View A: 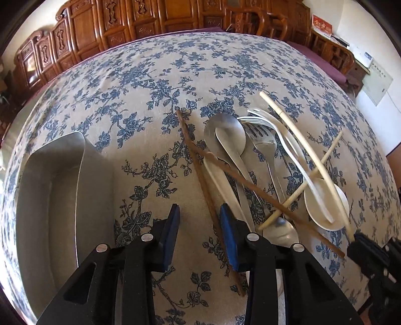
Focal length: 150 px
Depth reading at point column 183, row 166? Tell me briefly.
About 149mm.
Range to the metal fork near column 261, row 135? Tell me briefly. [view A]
Somewhere near 150mm.
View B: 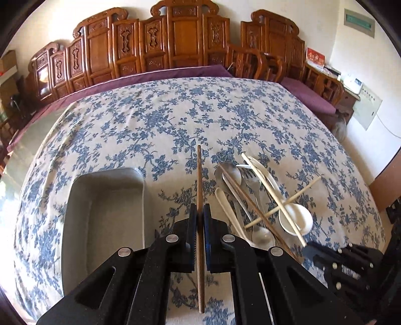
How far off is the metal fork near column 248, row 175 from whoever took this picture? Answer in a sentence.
Its depth is about 256mm.
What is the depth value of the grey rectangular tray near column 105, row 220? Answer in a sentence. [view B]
It's about 196mm away.
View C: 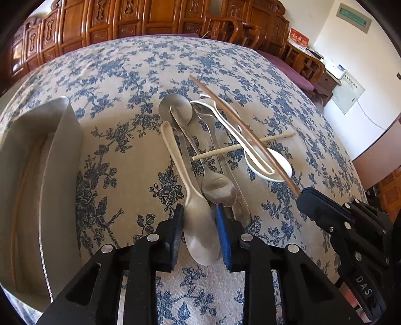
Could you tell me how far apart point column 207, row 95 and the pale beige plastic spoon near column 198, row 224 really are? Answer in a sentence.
I get 202mm.
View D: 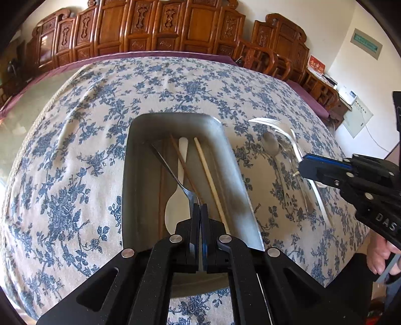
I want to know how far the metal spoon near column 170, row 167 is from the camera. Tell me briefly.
About 211mm.
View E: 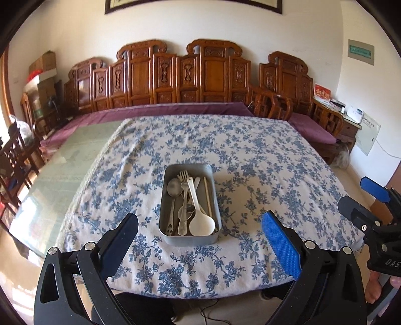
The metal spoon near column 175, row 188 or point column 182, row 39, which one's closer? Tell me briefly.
The metal spoon near column 175, row 188, it seems.
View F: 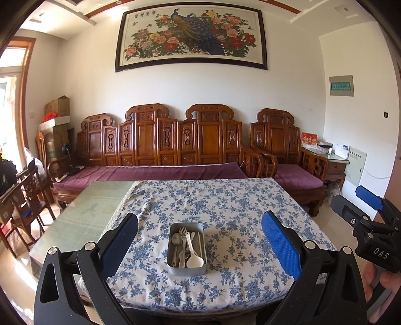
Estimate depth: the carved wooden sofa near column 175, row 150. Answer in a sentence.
The depth is 1638mm.
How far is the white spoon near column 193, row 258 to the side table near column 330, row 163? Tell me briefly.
About 1625mm, straight-line.
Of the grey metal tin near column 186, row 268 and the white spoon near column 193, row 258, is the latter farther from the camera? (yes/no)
Yes.
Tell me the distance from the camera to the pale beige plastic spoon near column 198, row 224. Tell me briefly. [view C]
111mm or so.
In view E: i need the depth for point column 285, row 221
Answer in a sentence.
I'd say 340mm.
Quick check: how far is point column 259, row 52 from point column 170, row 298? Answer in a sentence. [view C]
I get 1384mm.
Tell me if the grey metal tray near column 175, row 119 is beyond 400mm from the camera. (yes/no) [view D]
No.
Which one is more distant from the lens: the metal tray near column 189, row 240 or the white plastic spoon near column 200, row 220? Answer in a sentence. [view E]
The white plastic spoon is deeper.
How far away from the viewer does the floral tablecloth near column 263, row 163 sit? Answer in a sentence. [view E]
The camera is 517mm from the floral tablecloth near column 263, row 163.
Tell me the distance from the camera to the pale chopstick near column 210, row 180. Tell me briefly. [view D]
210mm from the camera.
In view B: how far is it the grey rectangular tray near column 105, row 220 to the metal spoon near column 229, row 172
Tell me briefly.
Looks like 212mm.
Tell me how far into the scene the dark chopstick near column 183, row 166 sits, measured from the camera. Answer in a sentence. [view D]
It's roughly 215mm from the lens.
